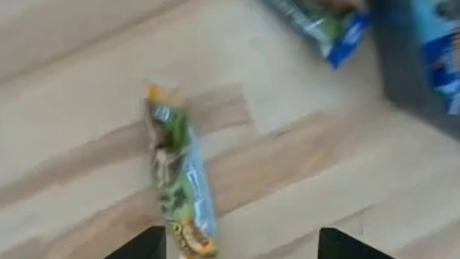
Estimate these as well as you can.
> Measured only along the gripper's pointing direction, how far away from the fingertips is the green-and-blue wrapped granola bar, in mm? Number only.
145
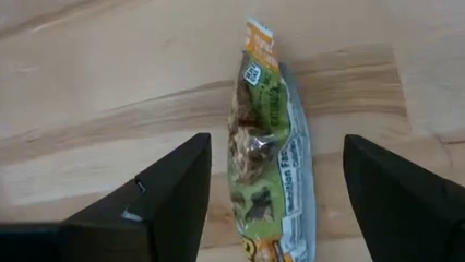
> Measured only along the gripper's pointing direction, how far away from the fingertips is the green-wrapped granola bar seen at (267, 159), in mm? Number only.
29
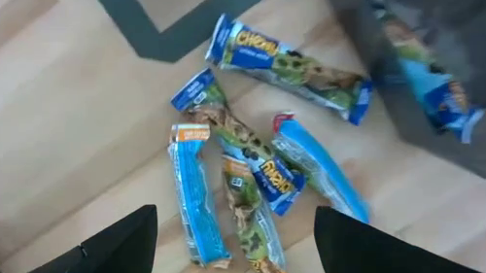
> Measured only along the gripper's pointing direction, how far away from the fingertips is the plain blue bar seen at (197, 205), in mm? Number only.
135
